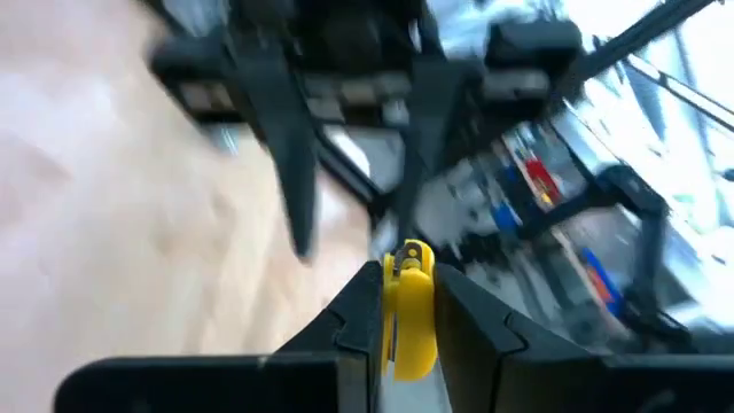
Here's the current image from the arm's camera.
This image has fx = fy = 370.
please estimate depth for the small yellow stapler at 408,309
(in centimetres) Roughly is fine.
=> about 9 cm
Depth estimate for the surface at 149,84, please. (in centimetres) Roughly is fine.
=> about 39 cm
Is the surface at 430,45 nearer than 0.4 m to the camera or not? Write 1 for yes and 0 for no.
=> 1
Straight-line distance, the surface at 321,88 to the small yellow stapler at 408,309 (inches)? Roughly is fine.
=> about 5 in
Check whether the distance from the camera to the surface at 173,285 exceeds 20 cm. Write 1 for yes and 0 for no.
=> 1
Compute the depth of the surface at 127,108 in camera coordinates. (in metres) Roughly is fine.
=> about 0.35 m
